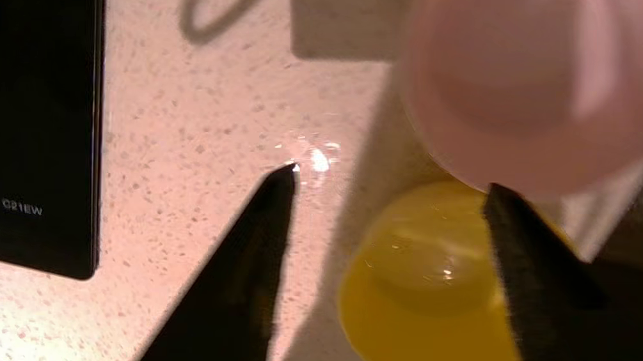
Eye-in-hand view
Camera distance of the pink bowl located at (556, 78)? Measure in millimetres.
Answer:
208 millimetres
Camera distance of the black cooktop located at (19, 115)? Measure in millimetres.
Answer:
240 millimetres
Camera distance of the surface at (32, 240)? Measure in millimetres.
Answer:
277 millimetres
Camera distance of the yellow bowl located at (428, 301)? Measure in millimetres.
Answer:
266 millimetres
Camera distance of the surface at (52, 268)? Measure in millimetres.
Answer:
286 millimetres
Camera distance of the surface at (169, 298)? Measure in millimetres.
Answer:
292 millimetres
